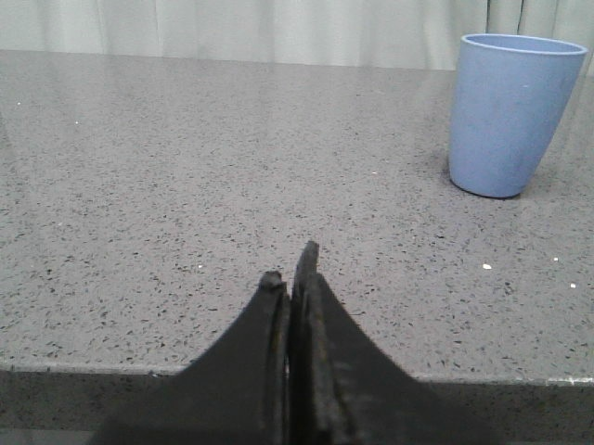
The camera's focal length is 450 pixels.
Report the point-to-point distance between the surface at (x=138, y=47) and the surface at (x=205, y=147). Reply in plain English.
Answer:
About 0.438 m apart.
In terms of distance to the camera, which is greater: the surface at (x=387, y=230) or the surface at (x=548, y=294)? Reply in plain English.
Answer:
I think the surface at (x=387, y=230).
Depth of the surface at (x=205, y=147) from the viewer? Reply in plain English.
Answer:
0.406 m.
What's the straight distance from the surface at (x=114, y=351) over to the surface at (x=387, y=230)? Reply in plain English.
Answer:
About 0.172 m.
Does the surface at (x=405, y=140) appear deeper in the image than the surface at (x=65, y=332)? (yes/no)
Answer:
yes
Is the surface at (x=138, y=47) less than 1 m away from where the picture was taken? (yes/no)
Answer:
yes
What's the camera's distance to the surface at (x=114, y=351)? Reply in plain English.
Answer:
I'd estimate 0.193 m.
